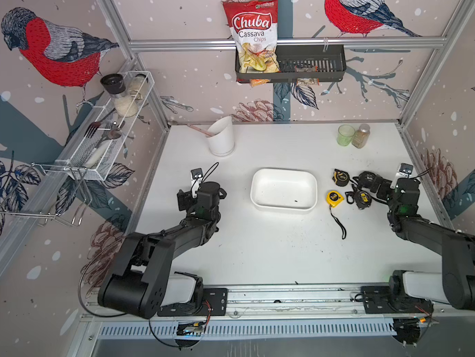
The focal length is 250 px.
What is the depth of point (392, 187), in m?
0.827
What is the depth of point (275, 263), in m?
0.826
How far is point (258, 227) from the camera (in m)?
0.909
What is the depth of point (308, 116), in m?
1.260
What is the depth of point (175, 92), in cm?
114.6
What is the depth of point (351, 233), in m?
0.885
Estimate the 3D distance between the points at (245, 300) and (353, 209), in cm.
48.4
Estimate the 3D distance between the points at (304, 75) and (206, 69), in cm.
43.7
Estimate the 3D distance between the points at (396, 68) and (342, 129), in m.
0.354
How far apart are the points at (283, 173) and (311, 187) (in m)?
0.123
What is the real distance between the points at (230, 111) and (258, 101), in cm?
14.9
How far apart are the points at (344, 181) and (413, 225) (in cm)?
36.4
